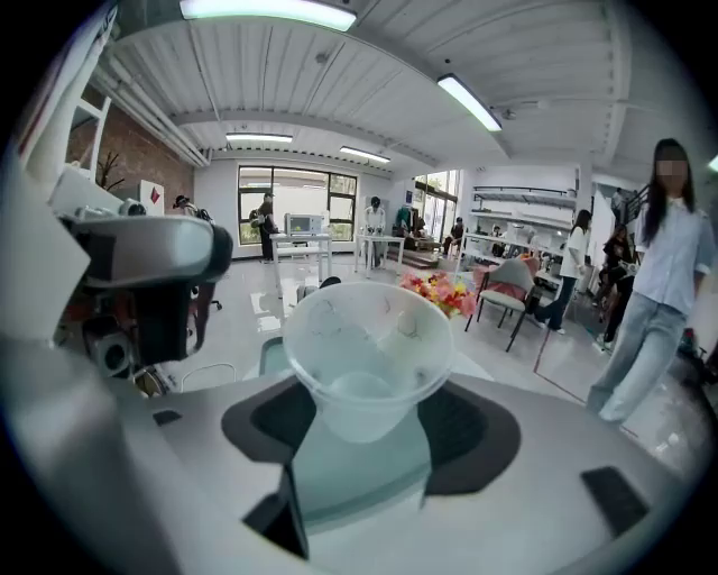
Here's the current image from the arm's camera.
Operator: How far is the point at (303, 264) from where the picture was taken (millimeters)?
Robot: The depth is 3925 millimeters.
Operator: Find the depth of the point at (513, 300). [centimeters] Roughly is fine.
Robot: About 134 centimeters from the camera.
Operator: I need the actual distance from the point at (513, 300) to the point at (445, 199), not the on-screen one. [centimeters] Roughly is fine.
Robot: My estimate is 619 centimeters.
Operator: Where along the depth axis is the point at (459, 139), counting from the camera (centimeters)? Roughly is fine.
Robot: About 246 centimeters from the camera.
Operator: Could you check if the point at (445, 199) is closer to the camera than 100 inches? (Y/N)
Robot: N
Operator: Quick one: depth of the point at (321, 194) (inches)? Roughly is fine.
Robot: The depth is 190 inches.
